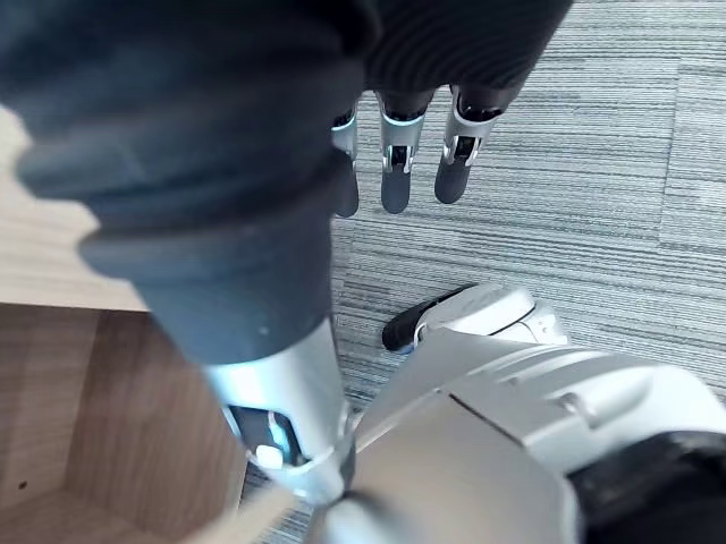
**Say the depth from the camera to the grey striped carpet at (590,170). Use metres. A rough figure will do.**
0.55 m

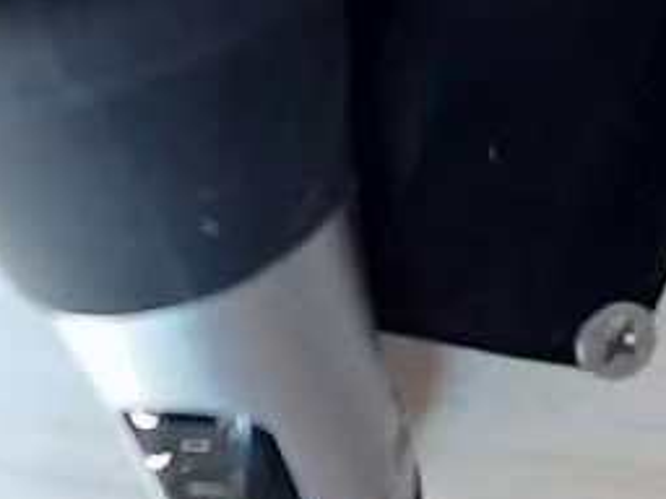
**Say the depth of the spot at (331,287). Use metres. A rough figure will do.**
0.07 m

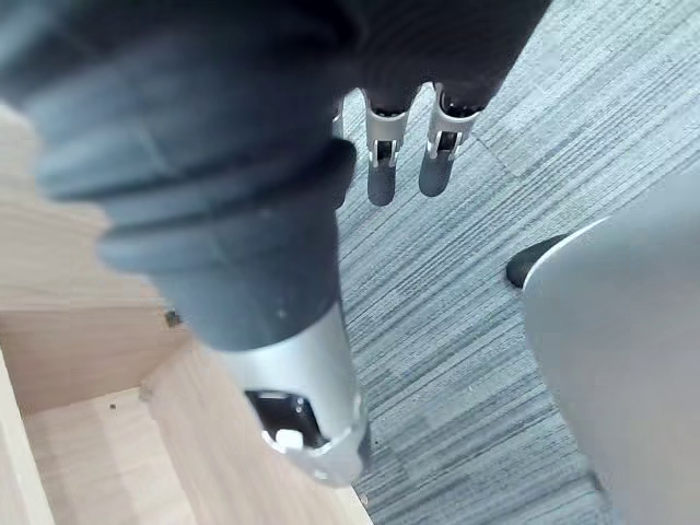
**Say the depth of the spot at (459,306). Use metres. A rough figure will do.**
0.59 m

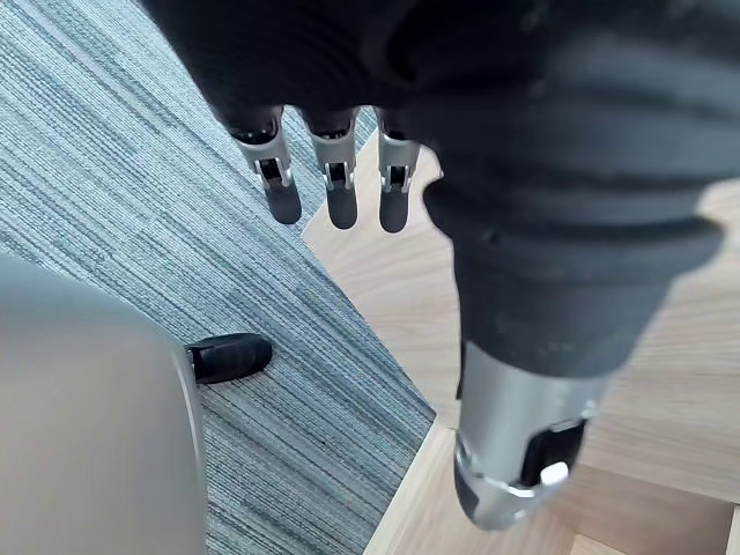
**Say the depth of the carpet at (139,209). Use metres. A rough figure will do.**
0.53 m

